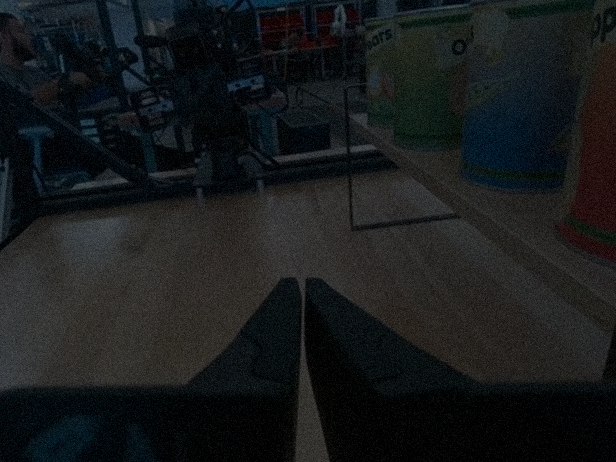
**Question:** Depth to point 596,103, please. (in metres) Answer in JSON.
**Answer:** {"value_m": 0.158}

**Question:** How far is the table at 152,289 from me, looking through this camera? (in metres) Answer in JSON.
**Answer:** {"value_m": 0.449}

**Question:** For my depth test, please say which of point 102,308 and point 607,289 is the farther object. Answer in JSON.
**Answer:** {"value": "point 102,308"}

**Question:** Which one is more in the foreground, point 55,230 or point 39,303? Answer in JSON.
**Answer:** {"value": "point 39,303"}

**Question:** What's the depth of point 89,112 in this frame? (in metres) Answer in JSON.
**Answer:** {"value_m": 1.902}

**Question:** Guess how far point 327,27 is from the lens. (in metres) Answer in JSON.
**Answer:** {"value_m": 3.623}

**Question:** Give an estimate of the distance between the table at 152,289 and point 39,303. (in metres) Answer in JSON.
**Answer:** {"value_m": 0.129}

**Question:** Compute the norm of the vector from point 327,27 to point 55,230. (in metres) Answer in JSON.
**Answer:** {"value_m": 3.521}

